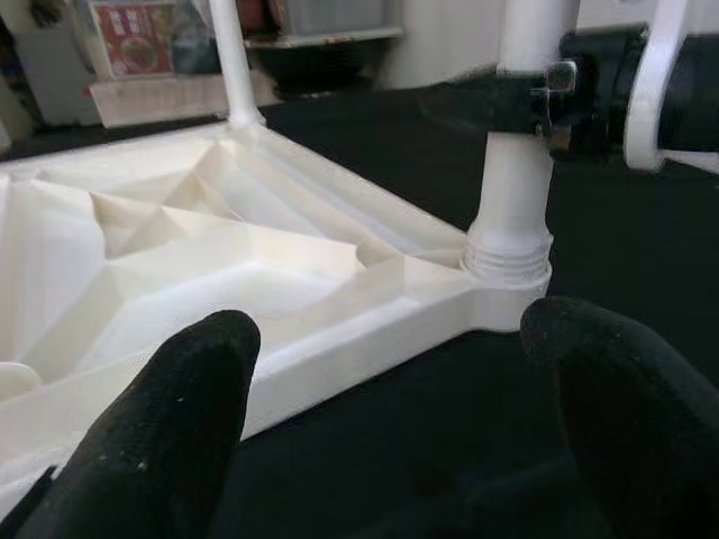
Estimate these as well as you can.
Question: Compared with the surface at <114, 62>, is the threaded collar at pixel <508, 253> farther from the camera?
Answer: No

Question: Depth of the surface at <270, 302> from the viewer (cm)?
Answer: Roughly 31.6 centimetres

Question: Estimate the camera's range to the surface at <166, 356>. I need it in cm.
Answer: Roughly 7.3 centimetres

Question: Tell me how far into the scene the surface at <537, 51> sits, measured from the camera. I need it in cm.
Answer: Roughly 23.3 centimetres

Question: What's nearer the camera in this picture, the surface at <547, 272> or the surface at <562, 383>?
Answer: The surface at <562, 383>

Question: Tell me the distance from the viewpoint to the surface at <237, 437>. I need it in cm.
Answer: Roughly 8.3 centimetres

